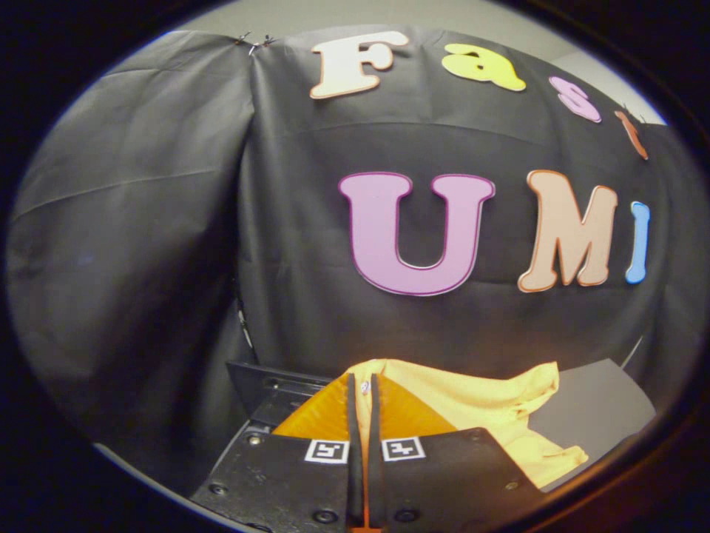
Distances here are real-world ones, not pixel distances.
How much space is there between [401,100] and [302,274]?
0.500 meters

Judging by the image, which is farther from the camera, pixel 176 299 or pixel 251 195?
pixel 251 195

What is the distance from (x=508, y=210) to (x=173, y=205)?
635mm

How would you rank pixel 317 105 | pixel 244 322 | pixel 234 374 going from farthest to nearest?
pixel 244 322
pixel 317 105
pixel 234 374

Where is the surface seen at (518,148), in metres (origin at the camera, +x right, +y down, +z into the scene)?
(0.337, -0.291, 0.362)

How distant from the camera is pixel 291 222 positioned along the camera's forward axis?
1.701ft

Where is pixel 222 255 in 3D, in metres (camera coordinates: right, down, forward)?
(-0.291, -0.030, 0.478)

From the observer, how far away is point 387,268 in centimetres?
50.2

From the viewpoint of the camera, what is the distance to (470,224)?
43.5 centimetres

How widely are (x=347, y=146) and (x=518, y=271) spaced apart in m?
0.466

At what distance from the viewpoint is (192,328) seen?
0.406 metres

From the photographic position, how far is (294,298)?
0.555 meters

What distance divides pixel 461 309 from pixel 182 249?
1.901 feet

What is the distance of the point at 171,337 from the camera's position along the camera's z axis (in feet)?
1.143

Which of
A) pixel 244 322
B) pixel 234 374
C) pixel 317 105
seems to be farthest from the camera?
pixel 244 322

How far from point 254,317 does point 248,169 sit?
40.3 centimetres

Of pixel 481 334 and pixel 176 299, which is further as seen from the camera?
pixel 481 334

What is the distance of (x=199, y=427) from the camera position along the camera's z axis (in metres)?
0.366

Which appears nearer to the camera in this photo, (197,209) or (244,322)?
(197,209)

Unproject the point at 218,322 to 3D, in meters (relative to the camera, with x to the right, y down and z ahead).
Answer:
(-0.316, 0.143, 0.482)

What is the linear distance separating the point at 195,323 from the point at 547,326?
80.5cm

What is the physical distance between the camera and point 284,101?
43.7 cm

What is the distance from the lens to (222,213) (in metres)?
0.452
